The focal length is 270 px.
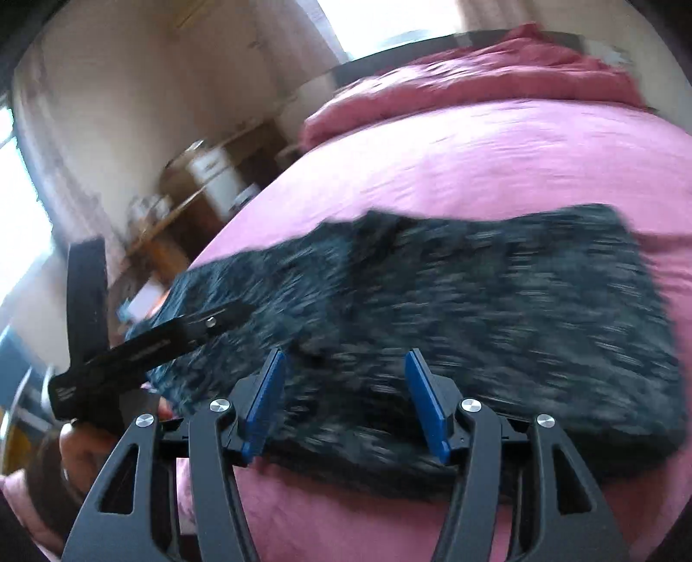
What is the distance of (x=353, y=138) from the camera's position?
0.769 metres

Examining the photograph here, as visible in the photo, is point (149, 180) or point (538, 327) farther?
point (149, 180)

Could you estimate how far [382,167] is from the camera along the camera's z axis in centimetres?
43.4

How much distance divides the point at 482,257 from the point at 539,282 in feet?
0.162

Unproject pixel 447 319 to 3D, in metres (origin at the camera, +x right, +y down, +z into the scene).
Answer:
(0.064, 0.019, 0.161)

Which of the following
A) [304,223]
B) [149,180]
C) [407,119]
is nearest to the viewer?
[304,223]

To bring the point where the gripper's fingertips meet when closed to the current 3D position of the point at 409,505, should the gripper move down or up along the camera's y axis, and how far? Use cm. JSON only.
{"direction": "down", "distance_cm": 7.8}

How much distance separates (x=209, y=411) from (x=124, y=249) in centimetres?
172.4

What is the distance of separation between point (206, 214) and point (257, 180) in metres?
0.613

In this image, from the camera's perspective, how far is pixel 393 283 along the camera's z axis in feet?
0.671

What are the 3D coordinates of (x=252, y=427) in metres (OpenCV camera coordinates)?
(-0.027, 0.040, 0.068)

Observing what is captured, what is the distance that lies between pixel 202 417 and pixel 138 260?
1.575m

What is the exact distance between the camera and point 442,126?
0.536 meters

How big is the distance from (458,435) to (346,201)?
1.181ft

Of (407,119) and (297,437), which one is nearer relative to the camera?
(297,437)

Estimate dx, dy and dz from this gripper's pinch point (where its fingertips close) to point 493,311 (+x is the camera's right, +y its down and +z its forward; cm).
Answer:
(9.0, -2.3, 1.9)

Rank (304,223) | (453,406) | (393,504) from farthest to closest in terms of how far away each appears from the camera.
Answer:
(304,223) > (393,504) > (453,406)

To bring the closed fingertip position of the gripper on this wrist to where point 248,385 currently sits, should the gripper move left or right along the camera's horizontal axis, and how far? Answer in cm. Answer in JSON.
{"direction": "left", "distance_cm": 3.6}

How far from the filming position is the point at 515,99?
0.624 meters

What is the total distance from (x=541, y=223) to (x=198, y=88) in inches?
100.19

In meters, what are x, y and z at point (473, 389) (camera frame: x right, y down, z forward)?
(0.067, 0.052, 0.122)

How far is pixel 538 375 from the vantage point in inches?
4.26

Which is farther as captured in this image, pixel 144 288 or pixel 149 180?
pixel 149 180

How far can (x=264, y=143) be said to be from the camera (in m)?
1.862

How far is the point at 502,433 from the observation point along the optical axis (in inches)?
2.37

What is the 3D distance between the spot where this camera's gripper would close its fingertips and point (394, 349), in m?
0.046

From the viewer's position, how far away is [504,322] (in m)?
0.139
